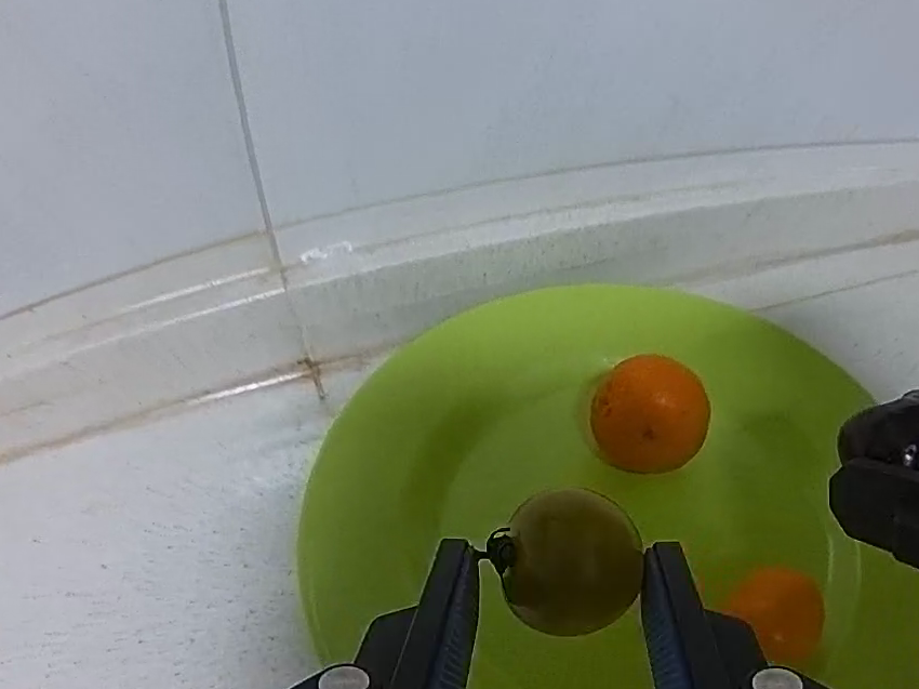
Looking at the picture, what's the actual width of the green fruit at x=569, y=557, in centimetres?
2.6 centimetres
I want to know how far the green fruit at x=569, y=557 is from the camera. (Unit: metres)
0.110 metres
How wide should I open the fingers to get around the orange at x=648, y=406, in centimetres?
4.0 centimetres
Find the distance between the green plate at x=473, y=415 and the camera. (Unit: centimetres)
24.3 centimetres
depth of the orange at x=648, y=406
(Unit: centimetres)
21.0 centimetres
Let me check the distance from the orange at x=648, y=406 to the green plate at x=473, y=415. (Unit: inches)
2.7 inches
